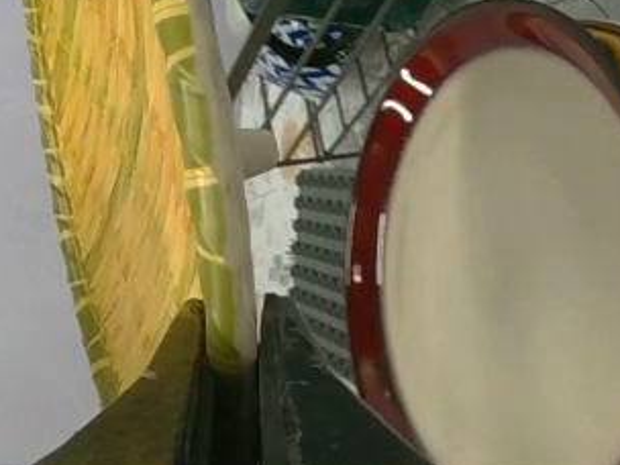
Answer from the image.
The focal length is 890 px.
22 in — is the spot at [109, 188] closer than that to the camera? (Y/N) Y.
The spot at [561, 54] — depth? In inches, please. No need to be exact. 12 in.
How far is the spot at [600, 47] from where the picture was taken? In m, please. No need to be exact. 0.27 m.
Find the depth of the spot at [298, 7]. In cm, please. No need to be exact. 42 cm.
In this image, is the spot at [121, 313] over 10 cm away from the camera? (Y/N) Y.
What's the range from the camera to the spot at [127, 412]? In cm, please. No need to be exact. 9 cm.
